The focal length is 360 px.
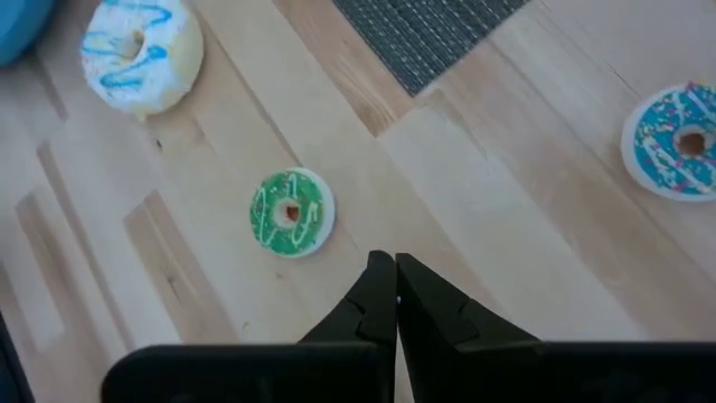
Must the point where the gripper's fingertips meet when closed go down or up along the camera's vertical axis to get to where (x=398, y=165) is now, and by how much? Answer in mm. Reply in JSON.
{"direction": "up", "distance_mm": 39}

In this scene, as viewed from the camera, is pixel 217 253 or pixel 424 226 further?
pixel 217 253

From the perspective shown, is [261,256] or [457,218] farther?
[261,256]

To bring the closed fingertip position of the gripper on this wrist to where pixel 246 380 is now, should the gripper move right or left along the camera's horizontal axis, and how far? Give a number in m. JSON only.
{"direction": "left", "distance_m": 0.022}

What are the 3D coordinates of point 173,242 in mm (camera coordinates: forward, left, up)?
(239, 122, -25)

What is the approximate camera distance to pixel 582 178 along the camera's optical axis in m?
0.170

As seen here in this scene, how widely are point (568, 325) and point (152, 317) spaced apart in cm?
24.6

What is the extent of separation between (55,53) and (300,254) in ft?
0.892

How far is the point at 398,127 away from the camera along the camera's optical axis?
0.198 m

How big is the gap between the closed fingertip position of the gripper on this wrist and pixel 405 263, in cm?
1.3

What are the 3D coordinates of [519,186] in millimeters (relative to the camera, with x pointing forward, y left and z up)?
(178, -79, 9)

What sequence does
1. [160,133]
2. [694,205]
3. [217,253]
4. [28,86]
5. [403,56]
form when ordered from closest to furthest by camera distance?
[694,205], [403,56], [217,253], [160,133], [28,86]

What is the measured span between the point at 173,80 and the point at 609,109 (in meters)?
0.238

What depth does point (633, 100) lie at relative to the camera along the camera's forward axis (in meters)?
0.166

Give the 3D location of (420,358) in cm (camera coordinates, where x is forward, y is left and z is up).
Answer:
(7.7, -1.3, -3.3)

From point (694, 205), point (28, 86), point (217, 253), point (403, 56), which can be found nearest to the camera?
point (694, 205)

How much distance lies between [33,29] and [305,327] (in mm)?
296

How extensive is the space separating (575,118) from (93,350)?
0.334 m

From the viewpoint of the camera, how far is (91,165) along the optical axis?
0.266 metres

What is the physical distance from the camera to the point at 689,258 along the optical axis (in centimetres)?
15.5

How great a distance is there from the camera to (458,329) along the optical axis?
2.45 inches

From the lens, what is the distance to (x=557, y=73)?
176 millimetres

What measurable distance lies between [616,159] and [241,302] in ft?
0.702

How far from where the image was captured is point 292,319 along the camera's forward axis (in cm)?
20.9

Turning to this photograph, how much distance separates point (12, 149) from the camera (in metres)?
0.294

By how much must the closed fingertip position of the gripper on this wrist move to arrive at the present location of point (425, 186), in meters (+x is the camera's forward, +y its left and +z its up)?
(0.083, -0.024, 0.028)
